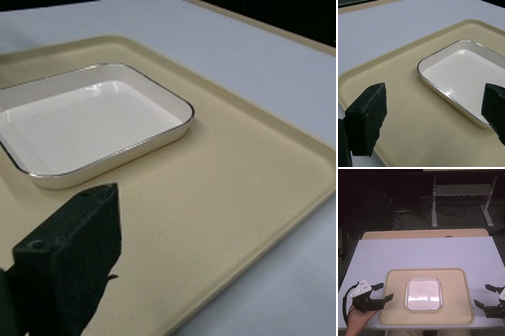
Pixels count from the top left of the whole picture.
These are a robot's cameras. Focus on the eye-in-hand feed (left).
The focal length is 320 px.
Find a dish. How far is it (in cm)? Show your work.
Position in the image: (78, 122)
Opposite edges: (1, 147), (182, 98)
Size in pixels = sqrt((182 - 1)^2 + (147 - 98)^2) = 188 px
Real size ≈ 16.4 cm
Distance = focal length * real size / size in pixels = 320 * 16.4 / 188 = 27.9 cm
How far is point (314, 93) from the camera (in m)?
0.38
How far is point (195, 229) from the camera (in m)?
0.21
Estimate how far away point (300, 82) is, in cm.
39.6
